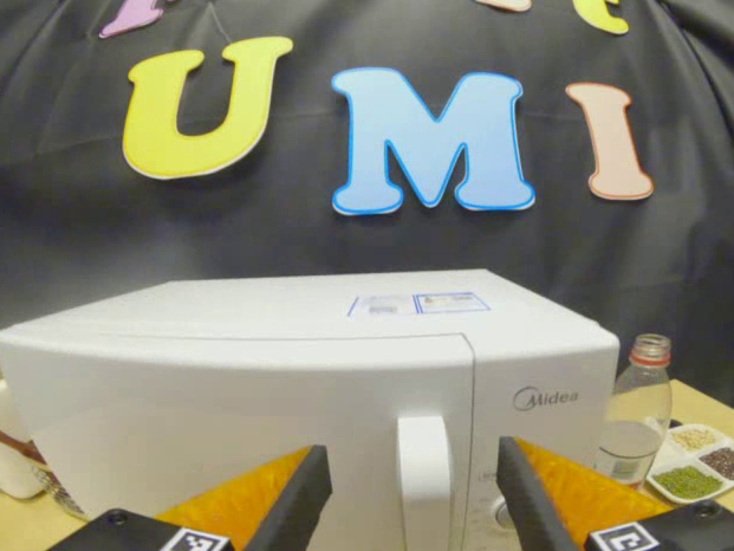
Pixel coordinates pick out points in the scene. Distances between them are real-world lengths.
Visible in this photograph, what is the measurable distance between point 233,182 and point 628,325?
80.4 centimetres

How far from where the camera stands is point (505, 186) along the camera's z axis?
0.631m

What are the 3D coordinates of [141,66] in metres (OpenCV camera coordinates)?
(-0.499, -0.496, 0.576)

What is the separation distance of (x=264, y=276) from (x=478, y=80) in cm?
58.1

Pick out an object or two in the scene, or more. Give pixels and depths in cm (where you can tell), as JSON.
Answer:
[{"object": "clear bottle", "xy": [641, 406]}, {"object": "handle", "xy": [426, 501], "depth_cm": 13.8}, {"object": "microwave", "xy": [246, 415], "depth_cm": 16.7}, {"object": "control panel", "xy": [534, 441]}, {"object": "small divided dish", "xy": [701, 464], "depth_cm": 26.4}, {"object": "white holder", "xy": [8, 472]}]

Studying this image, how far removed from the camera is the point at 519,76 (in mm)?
635

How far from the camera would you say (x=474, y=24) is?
626 mm

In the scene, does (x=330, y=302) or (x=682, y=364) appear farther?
(x=682, y=364)

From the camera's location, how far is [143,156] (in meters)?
0.582

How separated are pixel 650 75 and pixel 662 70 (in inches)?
2.65

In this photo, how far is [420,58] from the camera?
627 millimetres

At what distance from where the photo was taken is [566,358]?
0.152 meters

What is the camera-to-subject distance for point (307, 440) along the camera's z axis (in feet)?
0.549

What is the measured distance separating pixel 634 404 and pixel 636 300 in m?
0.518

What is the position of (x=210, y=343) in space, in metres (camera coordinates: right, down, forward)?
(-0.080, 0.038, 0.177)

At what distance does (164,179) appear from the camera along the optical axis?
23.25 inches

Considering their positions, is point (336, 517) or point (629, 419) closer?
point (336, 517)

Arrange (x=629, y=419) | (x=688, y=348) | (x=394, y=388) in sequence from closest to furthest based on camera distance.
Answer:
1. (x=394, y=388)
2. (x=629, y=419)
3. (x=688, y=348)
